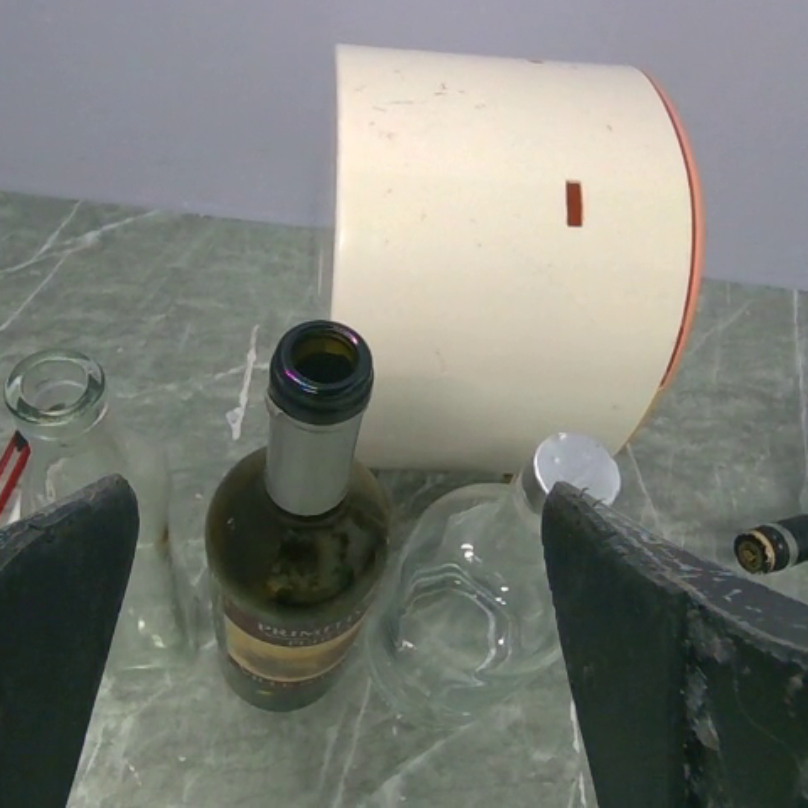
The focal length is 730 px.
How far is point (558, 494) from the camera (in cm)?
13.9
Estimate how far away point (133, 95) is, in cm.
55.2
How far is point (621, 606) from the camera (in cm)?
10.3
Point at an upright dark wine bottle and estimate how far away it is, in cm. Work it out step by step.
Location: (303, 556)
Opposite edges: (207, 515), (386, 515)
Span in the image = 386 - 207 = 179 px
Physical span: about 6.8 cm
Distance from the camera = focal length * physical span / span in the image = 730 * 6.8 / 179 = 27.7 cm
